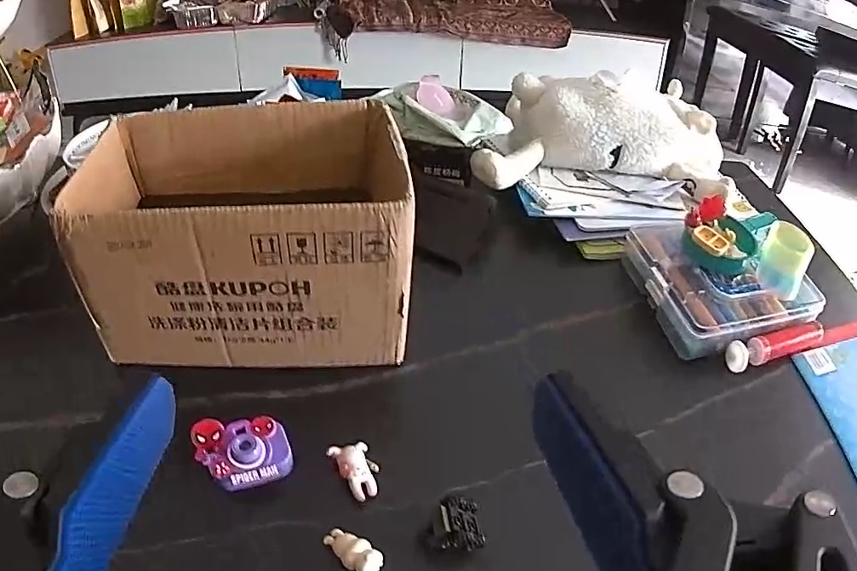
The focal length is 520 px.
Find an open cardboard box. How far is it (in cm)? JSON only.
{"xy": [242, 246], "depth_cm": 31.0}
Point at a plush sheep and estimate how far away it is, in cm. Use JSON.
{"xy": [616, 127], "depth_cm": 50.9}
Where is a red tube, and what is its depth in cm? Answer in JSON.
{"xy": [778, 344], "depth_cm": 34.2}
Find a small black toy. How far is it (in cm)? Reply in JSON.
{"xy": [456, 524], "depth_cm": 25.5}
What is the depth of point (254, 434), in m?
0.320
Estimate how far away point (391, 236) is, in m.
0.308
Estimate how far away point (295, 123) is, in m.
0.416
